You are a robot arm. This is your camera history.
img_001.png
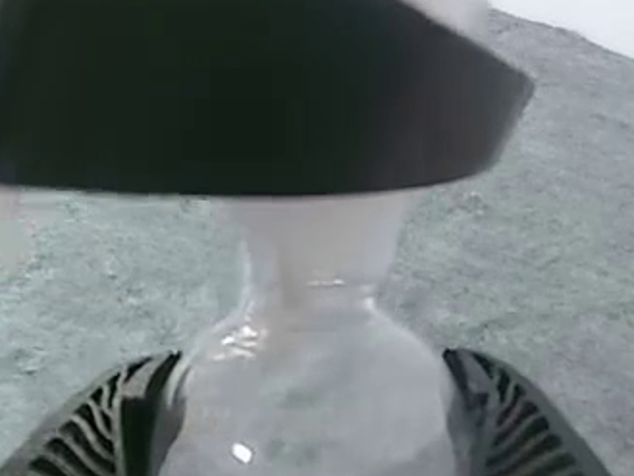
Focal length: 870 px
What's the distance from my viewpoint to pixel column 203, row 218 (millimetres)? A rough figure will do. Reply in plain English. The distance from the camera to pixel column 203, row 218 is 342 mm.
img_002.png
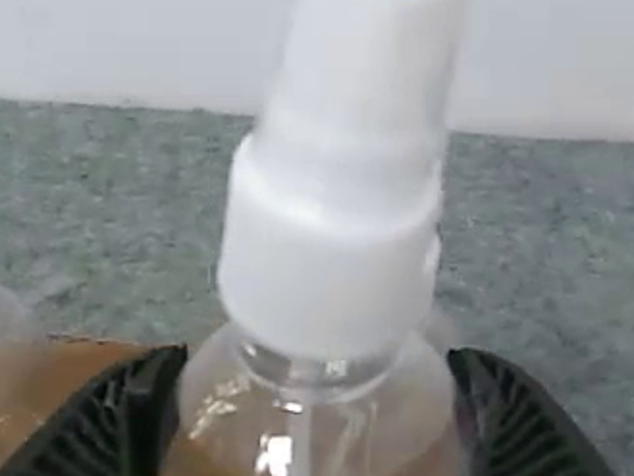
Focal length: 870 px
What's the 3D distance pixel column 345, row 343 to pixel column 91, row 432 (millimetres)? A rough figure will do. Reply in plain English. Straight-line distance, pixel column 345, row 343 to pixel column 91, row 432: 32 mm.
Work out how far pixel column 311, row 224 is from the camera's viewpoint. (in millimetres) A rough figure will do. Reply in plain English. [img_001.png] Relative to the camera, pixel column 311, row 224 sits at a depth of 112 mm.
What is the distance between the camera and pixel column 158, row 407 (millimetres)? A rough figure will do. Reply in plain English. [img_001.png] Seen from the camera, pixel column 158, row 407 lies at a depth of 119 mm.
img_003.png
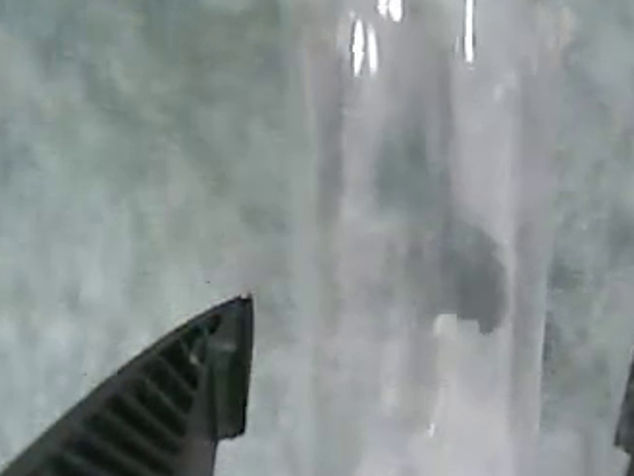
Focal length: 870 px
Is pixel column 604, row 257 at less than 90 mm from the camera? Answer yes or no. No
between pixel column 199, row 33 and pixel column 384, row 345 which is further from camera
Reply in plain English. Comparing pixel column 384, row 345 and pixel column 199, row 33, the more distant object is pixel column 384, row 345.
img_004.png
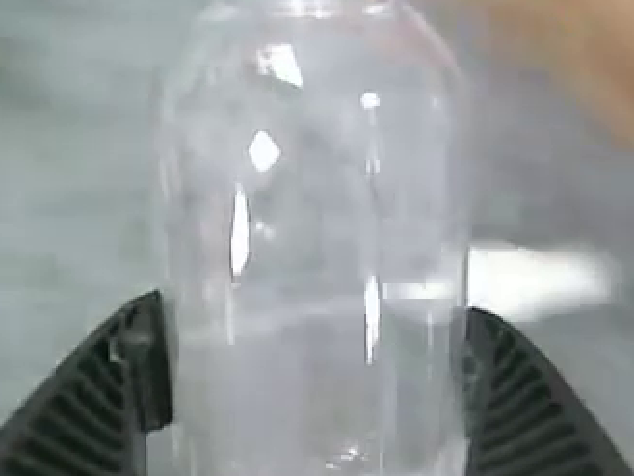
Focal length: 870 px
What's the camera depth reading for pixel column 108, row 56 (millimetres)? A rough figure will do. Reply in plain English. The distance from the camera to pixel column 108, row 56 is 239 mm.
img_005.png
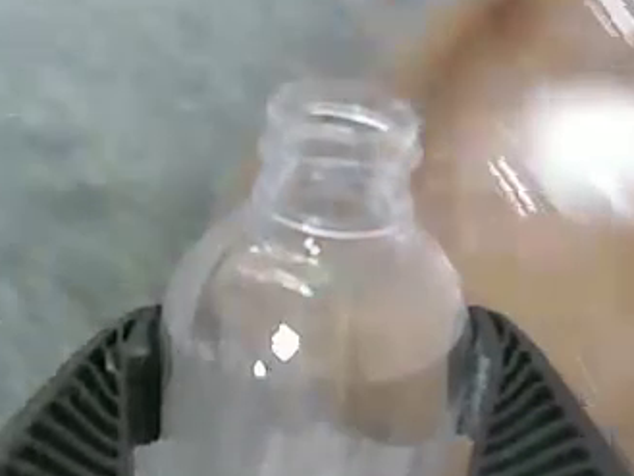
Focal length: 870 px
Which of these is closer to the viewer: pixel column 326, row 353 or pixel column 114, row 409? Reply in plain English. Of pixel column 326, row 353 and pixel column 114, row 409, the shallower in depth is pixel column 114, row 409.
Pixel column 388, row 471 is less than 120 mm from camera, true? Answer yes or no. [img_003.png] No
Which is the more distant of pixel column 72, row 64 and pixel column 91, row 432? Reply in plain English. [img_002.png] Of pixel column 72, row 64 and pixel column 91, row 432, the more remote from the camera is pixel column 72, row 64.
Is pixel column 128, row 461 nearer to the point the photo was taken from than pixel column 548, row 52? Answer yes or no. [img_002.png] Yes
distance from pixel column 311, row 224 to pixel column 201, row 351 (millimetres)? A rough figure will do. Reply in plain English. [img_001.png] In the real scene, pixel column 311, row 224 and pixel column 201, row 351 are separated by 25 mm, point to point.
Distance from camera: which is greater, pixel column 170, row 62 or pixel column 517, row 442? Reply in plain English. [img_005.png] Between pixel column 170, row 62 and pixel column 517, row 442, the more distant from the lens is pixel column 170, row 62.
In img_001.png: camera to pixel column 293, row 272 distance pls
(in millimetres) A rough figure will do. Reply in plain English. From where the picture was taken, pixel column 293, row 272 is about 115 mm away.
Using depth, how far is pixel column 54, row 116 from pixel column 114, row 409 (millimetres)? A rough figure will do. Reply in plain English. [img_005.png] Pixel column 114, row 409 lies at a distance from pixel column 54, row 116 of about 184 mm.
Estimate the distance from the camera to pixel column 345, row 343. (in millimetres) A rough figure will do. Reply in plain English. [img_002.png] The depth of pixel column 345, row 343 is 108 mm.
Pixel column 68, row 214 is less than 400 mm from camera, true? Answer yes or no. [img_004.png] Yes
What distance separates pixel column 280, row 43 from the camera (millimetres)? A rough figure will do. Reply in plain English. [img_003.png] The distance between the camera and pixel column 280, row 43 comes out to 148 mm.
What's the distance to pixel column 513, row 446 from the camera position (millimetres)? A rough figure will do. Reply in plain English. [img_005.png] The estimated depth of pixel column 513, row 446 from the camera is 101 mm.
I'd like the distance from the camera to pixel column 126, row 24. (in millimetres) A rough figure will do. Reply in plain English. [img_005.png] The z-distance from the camera to pixel column 126, row 24 is 284 mm.
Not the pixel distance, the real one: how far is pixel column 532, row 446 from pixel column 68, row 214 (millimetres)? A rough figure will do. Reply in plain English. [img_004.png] The estimated distance from pixel column 68, row 214 to pixel column 532, row 446 is 180 mm.
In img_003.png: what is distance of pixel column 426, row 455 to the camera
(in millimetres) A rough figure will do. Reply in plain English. Pixel column 426, row 455 has a depth from the camera of 181 mm.
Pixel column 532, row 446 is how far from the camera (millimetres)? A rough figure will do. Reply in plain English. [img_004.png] From the lens, pixel column 532, row 446 is about 101 mm away.
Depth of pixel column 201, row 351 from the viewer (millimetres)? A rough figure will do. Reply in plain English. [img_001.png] The range from the camera to pixel column 201, row 351 is 121 mm.
